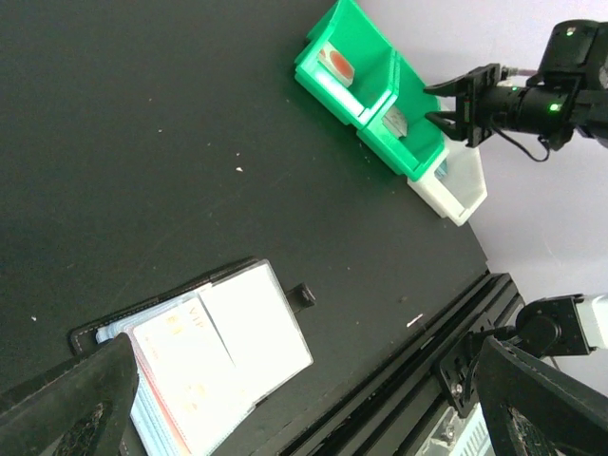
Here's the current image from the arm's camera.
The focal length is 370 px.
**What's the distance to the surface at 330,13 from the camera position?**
Approx. 0.514 meters

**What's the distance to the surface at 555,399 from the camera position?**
Approx. 0.066 meters

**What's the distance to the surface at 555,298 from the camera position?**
Approx. 0.422 meters

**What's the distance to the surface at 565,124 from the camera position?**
Approx. 0.424 meters

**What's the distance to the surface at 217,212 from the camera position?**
Approx. 0.324 meters

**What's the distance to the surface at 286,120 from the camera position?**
Approx. 0.447 meters

